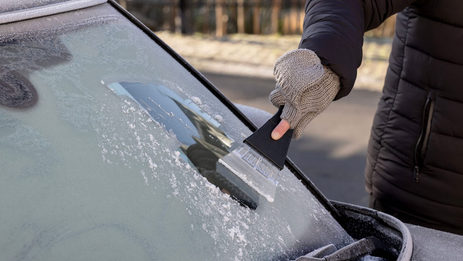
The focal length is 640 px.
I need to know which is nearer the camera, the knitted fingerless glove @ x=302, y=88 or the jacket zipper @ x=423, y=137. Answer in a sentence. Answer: The knitted fingerless glove is closer to the camera.
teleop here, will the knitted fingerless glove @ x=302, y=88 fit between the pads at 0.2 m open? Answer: yep
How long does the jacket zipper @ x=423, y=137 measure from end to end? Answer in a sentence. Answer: It's 0.179 m long.
